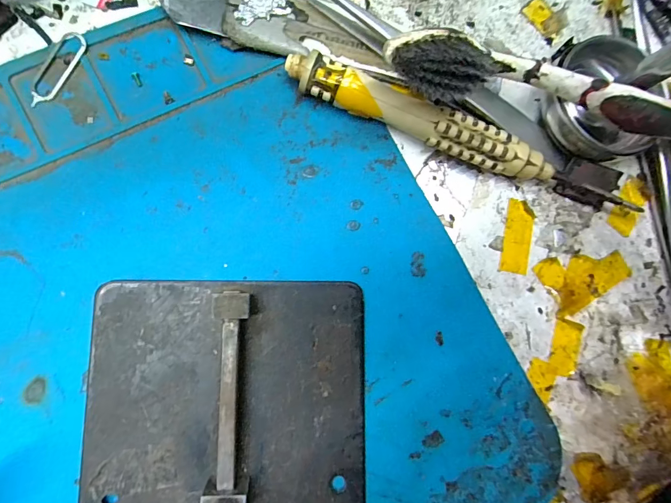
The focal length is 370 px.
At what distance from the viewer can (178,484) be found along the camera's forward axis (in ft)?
0.346

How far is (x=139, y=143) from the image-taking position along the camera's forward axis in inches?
4.52

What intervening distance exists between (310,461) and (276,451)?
11 mm

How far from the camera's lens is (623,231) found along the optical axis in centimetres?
13.6

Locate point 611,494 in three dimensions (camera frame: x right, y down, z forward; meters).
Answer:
(0.089, 0.079, 0.123)

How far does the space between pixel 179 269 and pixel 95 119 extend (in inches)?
2.12

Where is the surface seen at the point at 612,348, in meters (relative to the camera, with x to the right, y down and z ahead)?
(0.095, 0.033, 0.130)

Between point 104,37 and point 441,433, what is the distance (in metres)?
0.165

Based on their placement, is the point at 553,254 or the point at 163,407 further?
the point at 553,254

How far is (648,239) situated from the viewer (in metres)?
0.136

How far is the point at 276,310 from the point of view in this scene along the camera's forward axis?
0.374 ft

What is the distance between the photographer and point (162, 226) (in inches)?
4.46

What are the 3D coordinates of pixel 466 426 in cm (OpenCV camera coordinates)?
(4.1, 5.5, 11.9)

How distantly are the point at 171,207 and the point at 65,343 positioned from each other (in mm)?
50

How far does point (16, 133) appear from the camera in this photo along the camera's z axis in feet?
0.361

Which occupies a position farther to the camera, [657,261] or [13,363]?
[657,261]

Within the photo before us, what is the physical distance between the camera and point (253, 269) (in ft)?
0.382

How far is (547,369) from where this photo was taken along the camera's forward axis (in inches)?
4.96

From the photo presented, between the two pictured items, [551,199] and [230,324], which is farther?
[551,199]

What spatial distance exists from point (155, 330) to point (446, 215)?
10.0 centimetres

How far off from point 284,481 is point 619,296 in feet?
0.421
